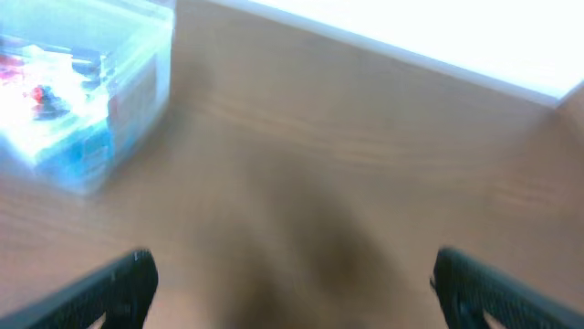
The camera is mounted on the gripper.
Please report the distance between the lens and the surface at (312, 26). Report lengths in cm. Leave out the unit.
55.8

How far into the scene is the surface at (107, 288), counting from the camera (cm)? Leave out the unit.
7.1

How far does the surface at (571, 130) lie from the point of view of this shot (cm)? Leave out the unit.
55.5

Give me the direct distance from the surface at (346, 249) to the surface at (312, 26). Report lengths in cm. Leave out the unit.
43.5

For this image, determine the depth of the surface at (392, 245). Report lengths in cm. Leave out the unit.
30.3

